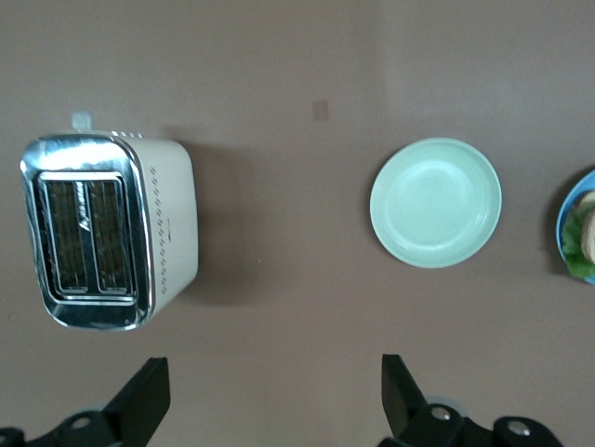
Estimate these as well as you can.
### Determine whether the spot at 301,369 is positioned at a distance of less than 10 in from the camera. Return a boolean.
False

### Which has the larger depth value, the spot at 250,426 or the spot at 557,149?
The spot at 250,426 is further away.

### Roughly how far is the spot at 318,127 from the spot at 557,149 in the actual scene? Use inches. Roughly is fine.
Around 14 in.

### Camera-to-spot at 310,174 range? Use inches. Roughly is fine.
Maybe 23 in.

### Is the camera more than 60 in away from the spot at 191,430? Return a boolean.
False

